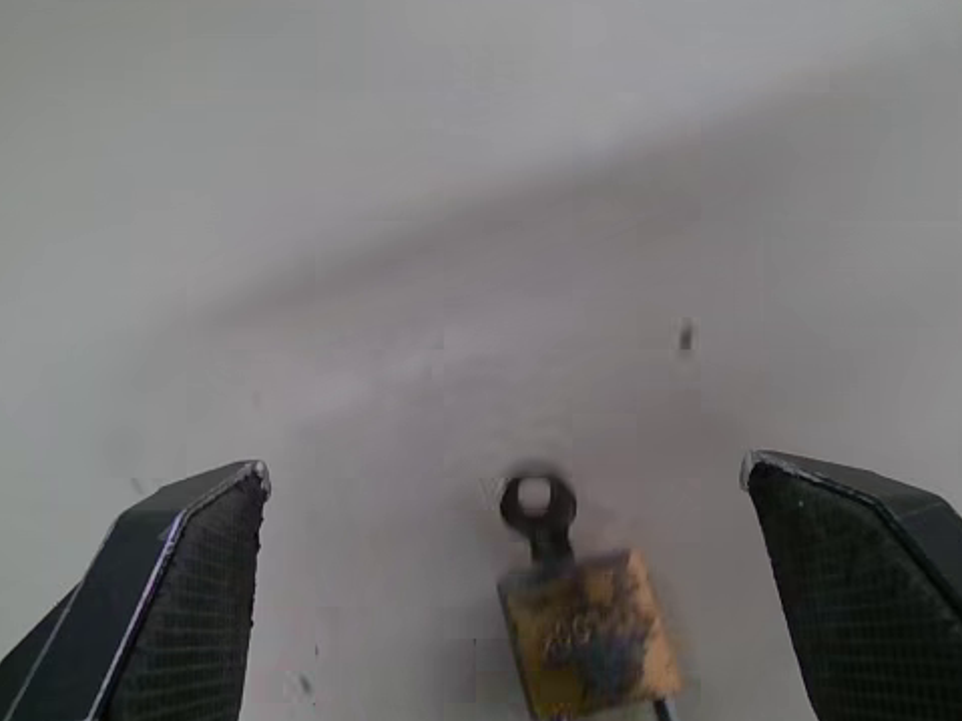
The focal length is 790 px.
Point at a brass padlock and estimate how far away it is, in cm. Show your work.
Position in the image: (585, 617)
Edges: (518, 670), (663, 629)
Apparent size = sqrt((663 - 518)^2 + (670 - 629)^2) = 151 px
Actual size: about 2.3 cm
Depth = focal length * actual size / apparent size = 790 * 2.3 / 151 = 12.0 cm
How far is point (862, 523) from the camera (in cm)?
7.5
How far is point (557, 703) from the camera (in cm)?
11.6
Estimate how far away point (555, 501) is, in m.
0.136
